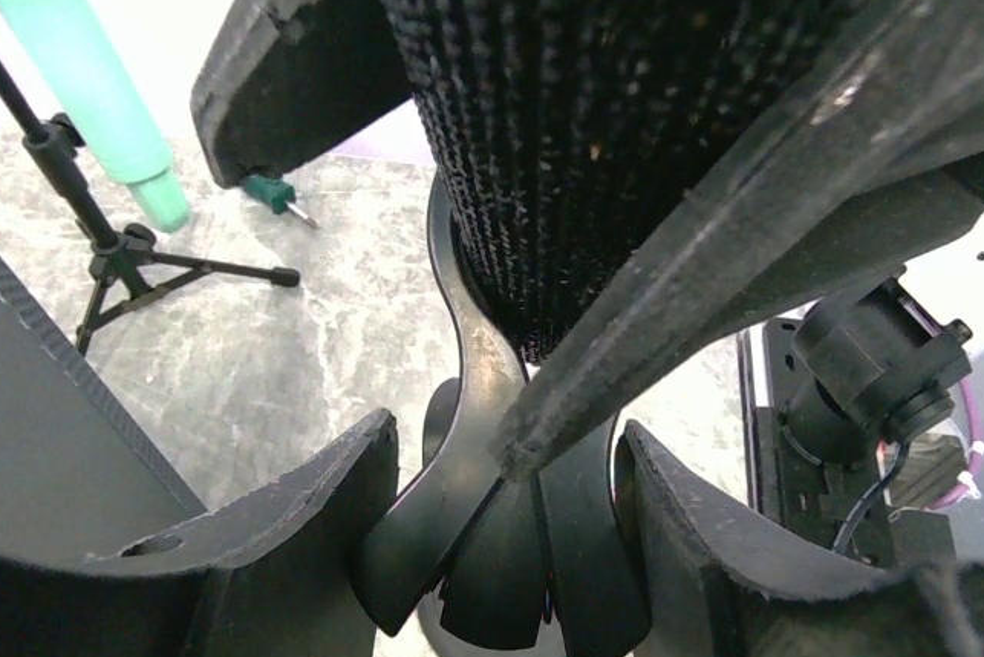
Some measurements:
The tripod stand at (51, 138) lies roughly 16 inches from the fingertips.
